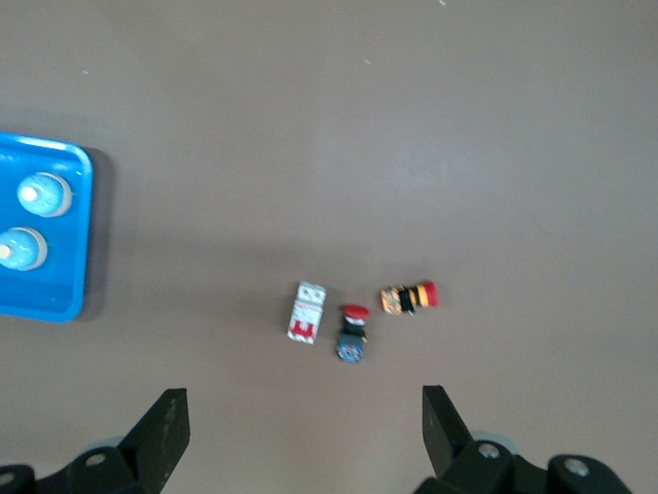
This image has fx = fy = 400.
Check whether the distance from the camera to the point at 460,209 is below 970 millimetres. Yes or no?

Yes.

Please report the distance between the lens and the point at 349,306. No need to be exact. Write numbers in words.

Five hundred eighty-six millimetres.

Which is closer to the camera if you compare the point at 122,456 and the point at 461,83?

The point at 122,456.

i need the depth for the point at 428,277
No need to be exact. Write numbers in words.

Five hundred eighty-seven millimetres.

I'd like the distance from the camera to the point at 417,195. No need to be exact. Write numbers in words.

Five hundred seventy-three millimetres.

